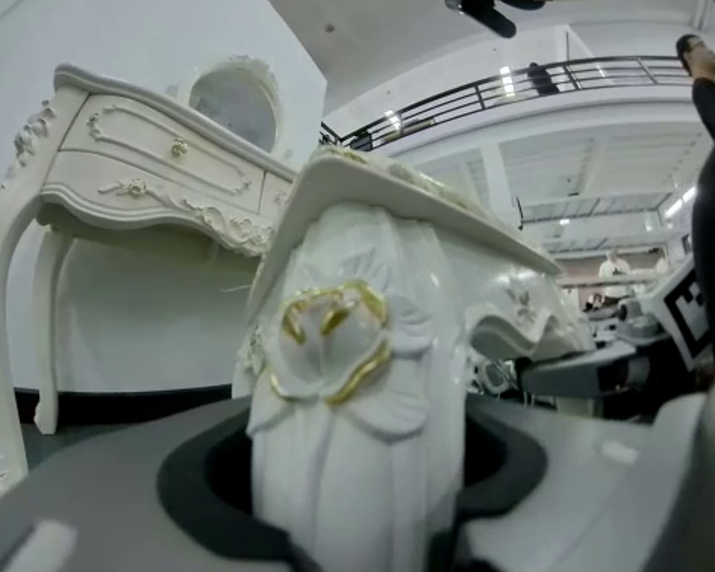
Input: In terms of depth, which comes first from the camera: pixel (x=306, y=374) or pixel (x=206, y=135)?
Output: pixel (x=306, y=374)
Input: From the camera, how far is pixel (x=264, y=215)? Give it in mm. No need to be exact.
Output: 466
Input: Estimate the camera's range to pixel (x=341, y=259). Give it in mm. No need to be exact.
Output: 86
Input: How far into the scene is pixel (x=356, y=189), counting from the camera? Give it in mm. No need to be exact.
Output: 92
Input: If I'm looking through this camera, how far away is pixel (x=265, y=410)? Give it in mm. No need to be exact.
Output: 68
